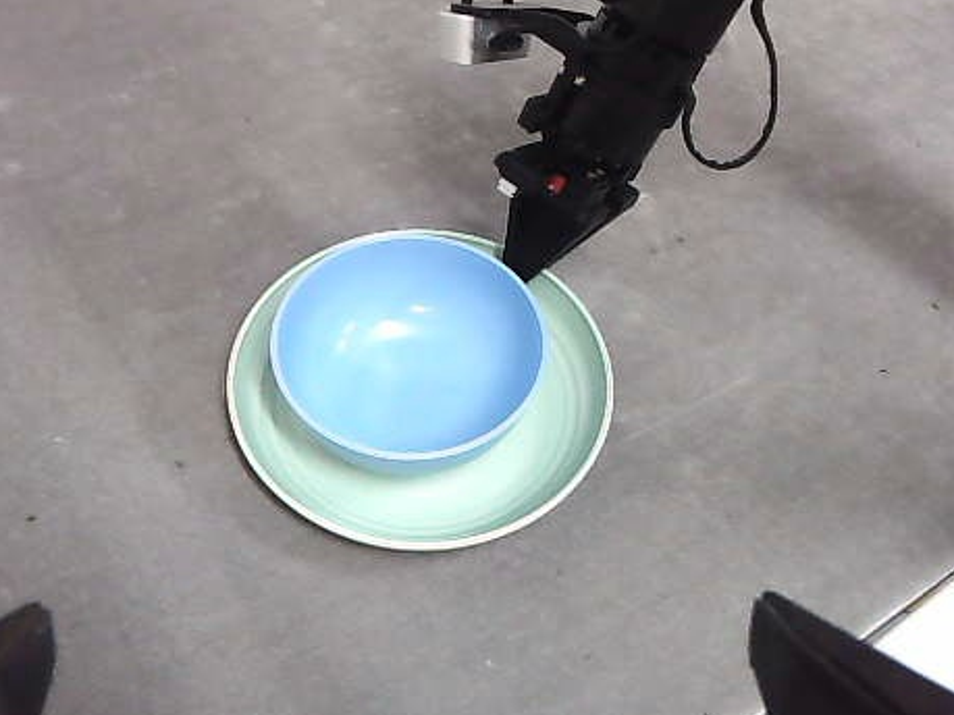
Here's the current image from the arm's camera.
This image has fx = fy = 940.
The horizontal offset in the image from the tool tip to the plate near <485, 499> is 3.8 centimetres to the right.
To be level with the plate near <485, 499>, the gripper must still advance 32.1 centimetres.
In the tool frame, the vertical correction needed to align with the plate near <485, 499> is 14.3 centimetres down.
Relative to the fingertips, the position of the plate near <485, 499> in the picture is higher.
